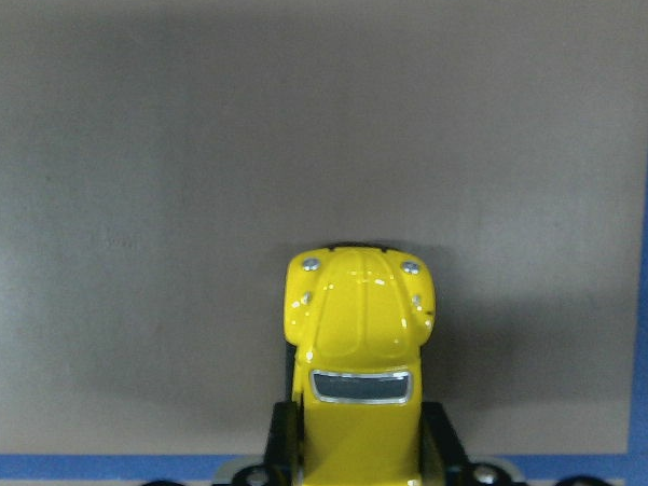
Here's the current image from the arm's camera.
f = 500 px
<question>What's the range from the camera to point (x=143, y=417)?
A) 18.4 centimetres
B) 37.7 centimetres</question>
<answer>A</answer>
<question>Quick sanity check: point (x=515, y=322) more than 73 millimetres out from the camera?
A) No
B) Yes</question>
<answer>B</answer>
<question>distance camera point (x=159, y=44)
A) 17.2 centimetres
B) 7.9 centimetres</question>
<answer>A</answer>
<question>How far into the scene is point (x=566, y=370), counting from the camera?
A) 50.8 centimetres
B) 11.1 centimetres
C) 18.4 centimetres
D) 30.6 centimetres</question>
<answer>C</answer>
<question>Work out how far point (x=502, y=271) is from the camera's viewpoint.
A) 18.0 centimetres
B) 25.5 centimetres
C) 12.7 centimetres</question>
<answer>A</answer>
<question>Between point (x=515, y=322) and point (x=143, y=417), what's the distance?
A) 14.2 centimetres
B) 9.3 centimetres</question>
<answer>A</answer>
